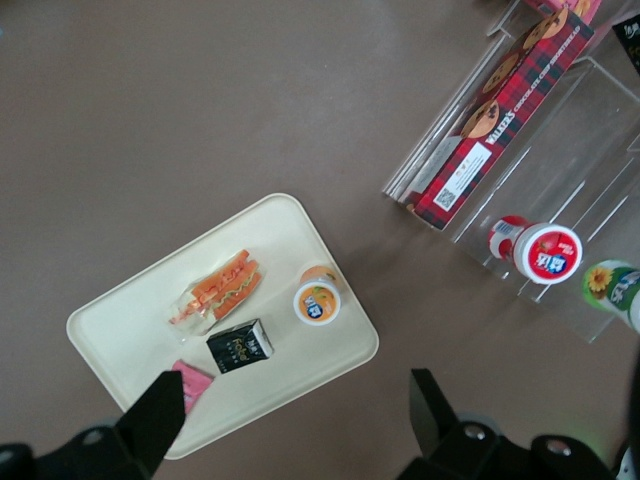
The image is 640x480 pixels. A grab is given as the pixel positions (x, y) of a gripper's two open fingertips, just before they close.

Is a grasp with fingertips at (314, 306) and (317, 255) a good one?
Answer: No

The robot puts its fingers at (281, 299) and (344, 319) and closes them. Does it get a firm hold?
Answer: Yes

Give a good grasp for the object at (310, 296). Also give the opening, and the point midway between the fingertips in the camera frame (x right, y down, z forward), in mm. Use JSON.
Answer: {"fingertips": [[287, 291], [348, 297]], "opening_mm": 75, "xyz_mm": [-8, 66, 475]}

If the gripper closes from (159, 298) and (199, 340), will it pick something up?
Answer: No

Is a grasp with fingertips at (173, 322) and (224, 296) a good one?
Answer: No

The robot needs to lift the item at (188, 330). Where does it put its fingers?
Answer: [[180, 282], [224, 327]]

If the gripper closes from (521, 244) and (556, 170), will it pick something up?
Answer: No

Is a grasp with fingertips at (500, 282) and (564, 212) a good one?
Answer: Yes

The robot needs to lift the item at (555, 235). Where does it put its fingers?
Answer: [[518, 284], [552, 212]]

